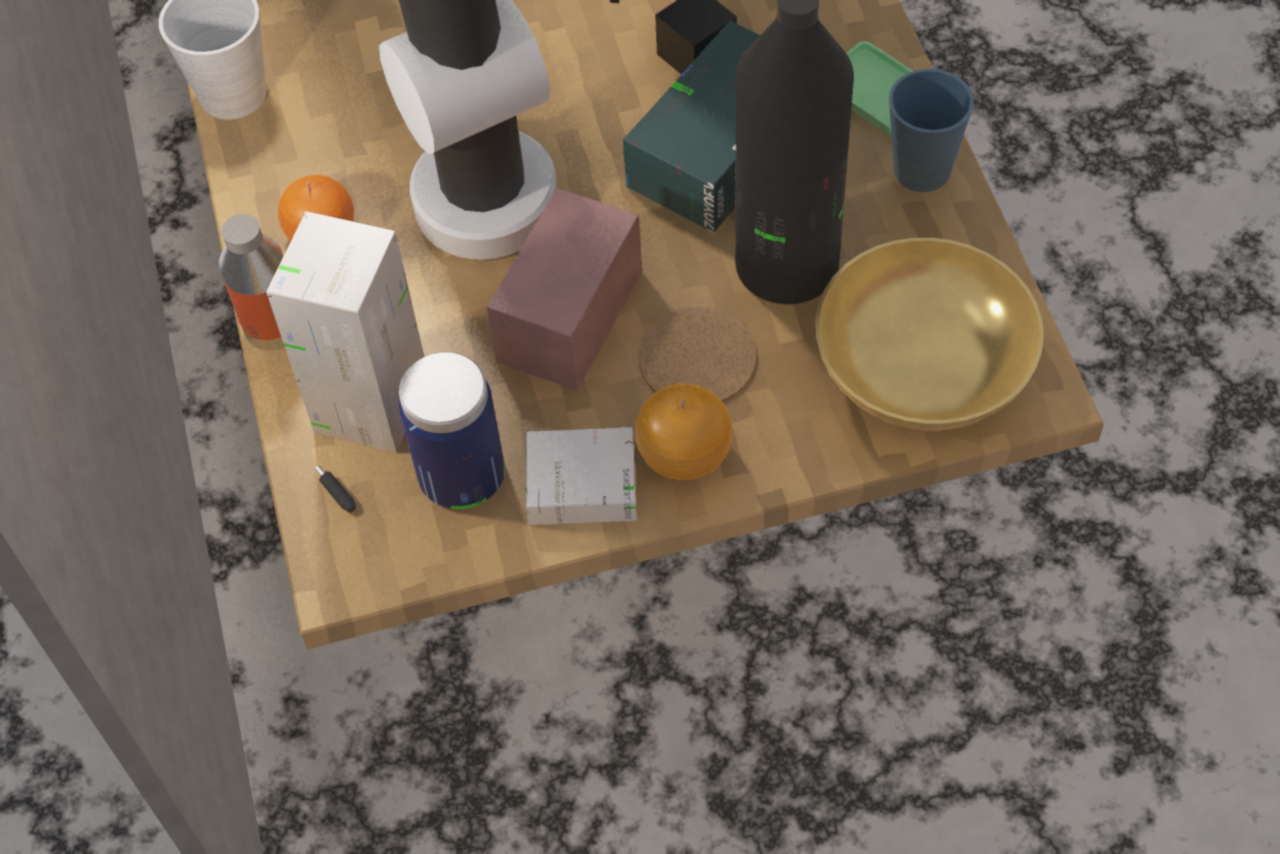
**Question:** How far off is pixel (876, 86) from the jar near (451, 430)?
**Answer:** I get 0.56 metres.

**Question:** How far off is pixel (669, 559) from the cup near (225, 70)?
**Answer:** I get 0.86 metres.

**Question:** How far off is the bottle near (791, 156) from pixel (954, 348)?
**Answer:** I get 0.24 metres.

**Question:** How far off is pixel (790, 511) from pixel (22, 490)?
**Answer:** I get 0.58 metres.

**Question:** How far off is pixel (873, 278) from pixel (469, 19)?
**Answer:** I get 0.39 metres.

**Question:** what depth is the cup near (225, 70) at
**Answer:** It's about 1.71 metres away.

